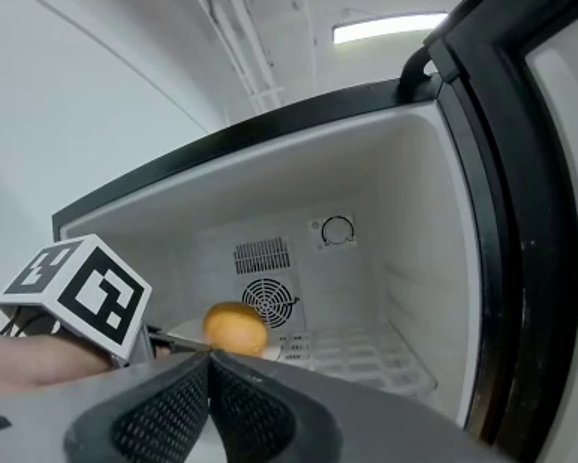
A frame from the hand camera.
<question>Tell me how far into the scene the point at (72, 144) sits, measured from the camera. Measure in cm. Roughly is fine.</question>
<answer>Approx. 43 cm.</answer>
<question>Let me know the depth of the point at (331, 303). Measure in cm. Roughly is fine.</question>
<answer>Approx. 33 cm.</answer>
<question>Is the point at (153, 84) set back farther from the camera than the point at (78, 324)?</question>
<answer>Yes.</answer>
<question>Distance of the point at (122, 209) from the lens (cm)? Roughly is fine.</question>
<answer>Approx. 17 cm.</answer>
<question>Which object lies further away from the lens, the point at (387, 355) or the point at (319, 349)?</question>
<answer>The point at (319, 349).</answer>
